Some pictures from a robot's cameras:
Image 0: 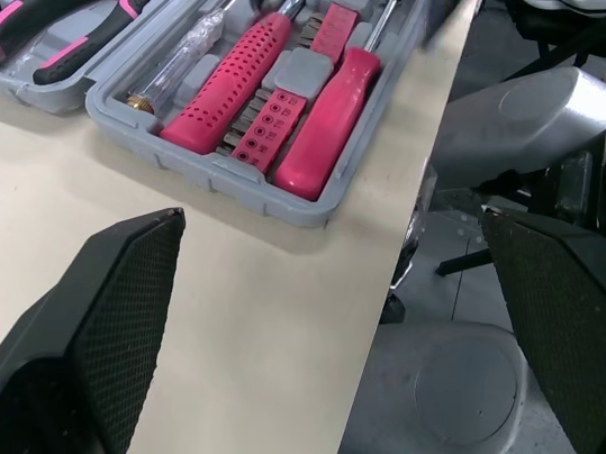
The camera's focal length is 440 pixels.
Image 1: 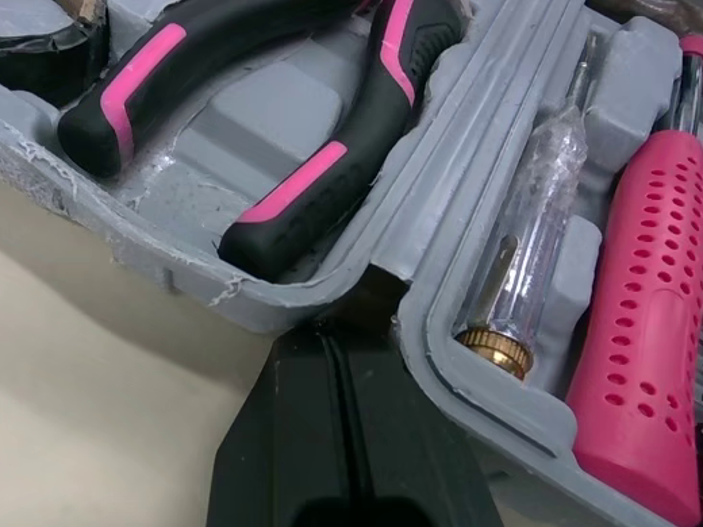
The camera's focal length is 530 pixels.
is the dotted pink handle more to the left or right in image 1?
right
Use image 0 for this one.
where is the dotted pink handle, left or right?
left
